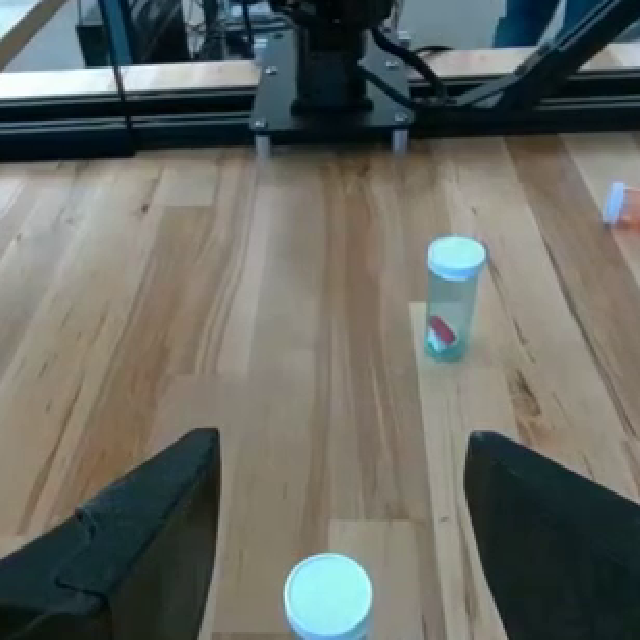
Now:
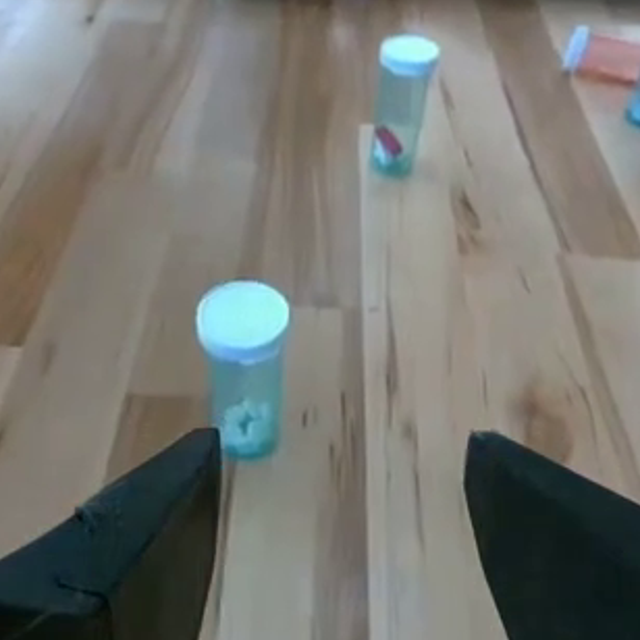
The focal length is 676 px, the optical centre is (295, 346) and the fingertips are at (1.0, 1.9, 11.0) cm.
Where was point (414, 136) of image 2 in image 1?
[466, 321]
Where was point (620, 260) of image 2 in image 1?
out of view
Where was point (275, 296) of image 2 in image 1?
[352, 565]
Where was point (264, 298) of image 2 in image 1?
[343, 569]
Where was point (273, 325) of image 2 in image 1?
[356, 605]
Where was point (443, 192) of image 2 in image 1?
[499, 375]
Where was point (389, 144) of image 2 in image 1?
[443, 333]
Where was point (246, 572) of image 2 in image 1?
out of view
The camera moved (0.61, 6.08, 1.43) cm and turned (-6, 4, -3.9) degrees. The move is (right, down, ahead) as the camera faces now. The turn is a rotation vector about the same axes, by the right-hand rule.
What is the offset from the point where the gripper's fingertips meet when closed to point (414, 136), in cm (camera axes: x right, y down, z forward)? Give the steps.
Match in image 1: (466, 321)
Lens distortion: small
Corrected for the turn = (466, 321) rotated by (6, -4, 3.9) degrees = (421, 261)
Parallax in y = 261 - 136 = 125 px
Pixels from centre = 261 - 346 = -85 px
Depth = (focal length · move down - pixels from centre · move ahead) / parallax = (676 · 6.08 - (-85) · 1.43) / 125 = (4110.08 - (-121.55)) / 125 = 4231.63 / 125 = 33.9 cm
Right of the camera = (x - centre x) · depth / focal length = (414 - 295) · 33.9 / 676 = 6.0 cm
Down from the camera = (y - centre y) · depth / focal length = (136 - 346) · 33.9 / 676 = -10.5 cm
Offset = (right, down, depth) - fingertips = (6.0, -10.5, 33.9) - (1.0, 1.9, 11.0) = (5.0, -12.4, 22.9) cm
Between the fingers? no
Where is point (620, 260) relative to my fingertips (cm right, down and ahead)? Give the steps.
Match in image 1: out of view, so can't triangulate
Depth ≈ 30.4 cm
Right of the camera = (x - centre x) · depth / focal length = (620 - 295) · 30.4 / 676 = 14.6 cm
Down from the camera = (y - centre y) · depth / focal length = (260 - 346) · 30.4 / 676 = -3.9 cm
Offset = (right, down, depth) - fingertips = (14.6, -3.9, 30.4) - (1.0, 1.9, 11.0) = (13.6, -5.8, 19.4) cm
Between the fingers? no
